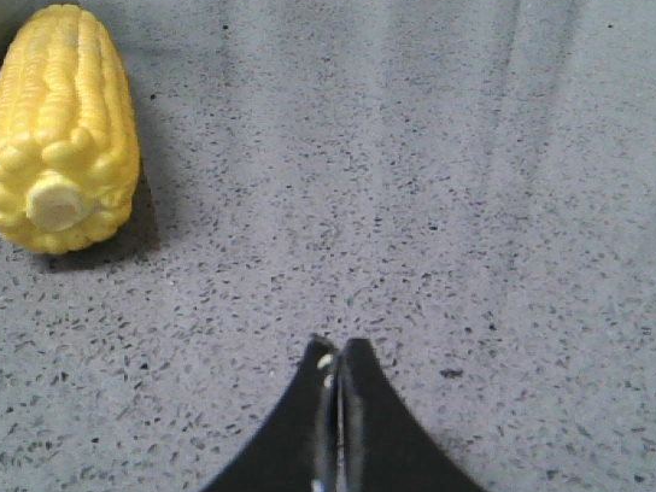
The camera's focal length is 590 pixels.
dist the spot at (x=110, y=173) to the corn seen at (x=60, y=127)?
~0.019 m
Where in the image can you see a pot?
I'd need a view that shows the pot, and this one doesn't.
